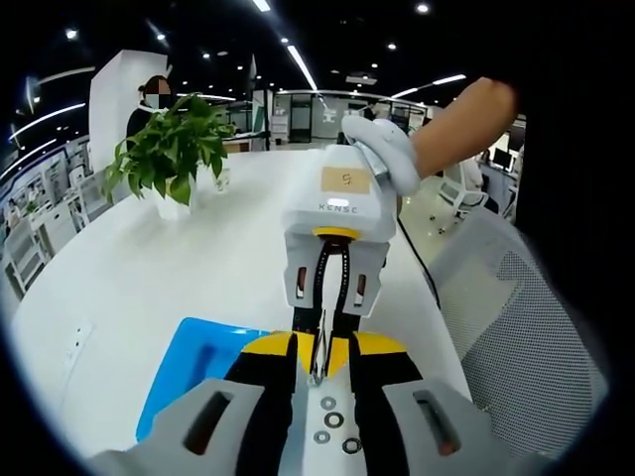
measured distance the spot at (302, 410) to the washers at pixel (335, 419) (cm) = 3.6
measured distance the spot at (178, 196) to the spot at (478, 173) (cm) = 230.4
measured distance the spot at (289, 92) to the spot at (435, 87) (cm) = 403.4
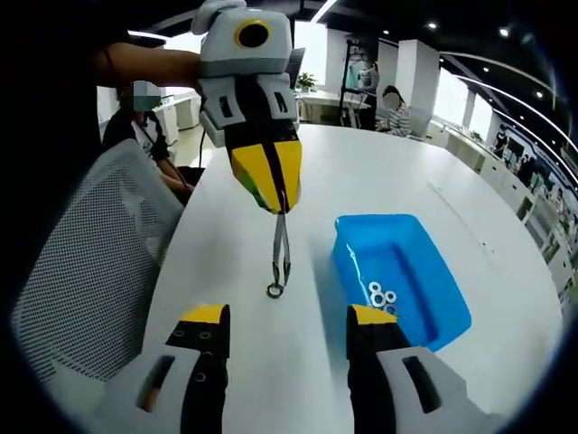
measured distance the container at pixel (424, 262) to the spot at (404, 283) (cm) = 3.8
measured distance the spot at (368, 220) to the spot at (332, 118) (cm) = 269.2
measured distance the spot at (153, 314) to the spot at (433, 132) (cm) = 358.8
